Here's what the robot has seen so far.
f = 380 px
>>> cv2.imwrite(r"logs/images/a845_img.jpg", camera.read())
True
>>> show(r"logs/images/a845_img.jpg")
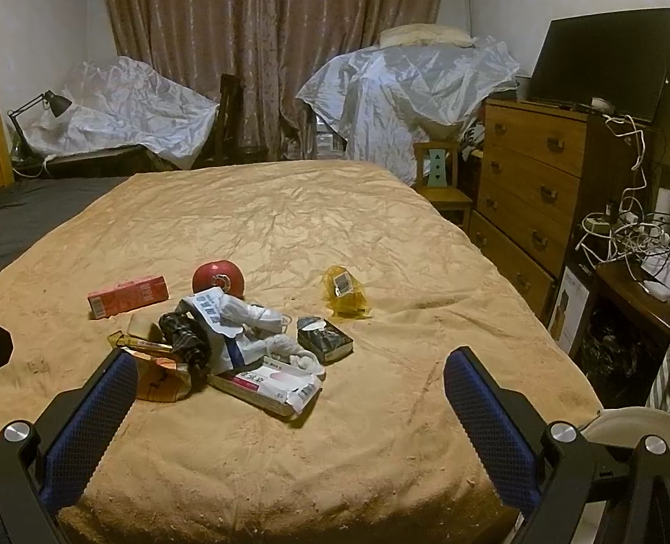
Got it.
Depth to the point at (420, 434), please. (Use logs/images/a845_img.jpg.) 0.362m
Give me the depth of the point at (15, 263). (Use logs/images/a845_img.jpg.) 0.681m
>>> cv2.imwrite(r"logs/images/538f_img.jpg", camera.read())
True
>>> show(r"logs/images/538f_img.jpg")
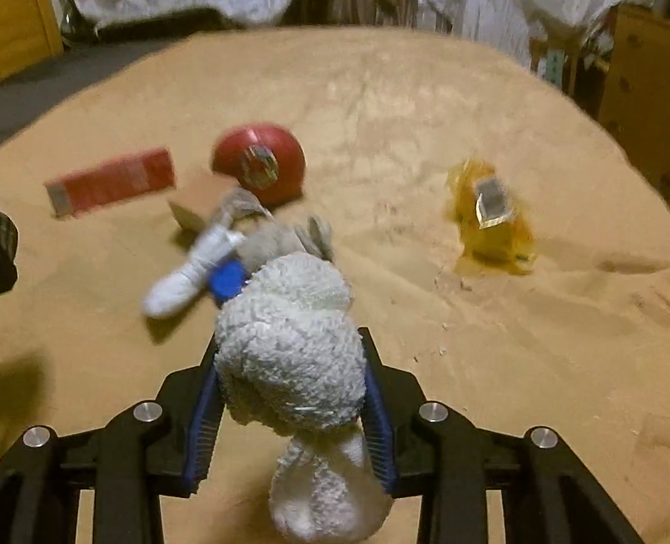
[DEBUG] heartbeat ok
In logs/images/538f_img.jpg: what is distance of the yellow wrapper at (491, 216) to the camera 0.252m
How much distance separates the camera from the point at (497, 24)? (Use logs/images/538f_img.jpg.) 1.371m
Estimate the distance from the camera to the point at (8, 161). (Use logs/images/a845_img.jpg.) 1.438m
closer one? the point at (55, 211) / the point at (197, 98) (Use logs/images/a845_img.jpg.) The point at (55, 211)
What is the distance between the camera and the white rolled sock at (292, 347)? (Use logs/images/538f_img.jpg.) 0.087m
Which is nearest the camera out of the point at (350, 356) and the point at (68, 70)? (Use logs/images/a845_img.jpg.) The point at (350, 356)
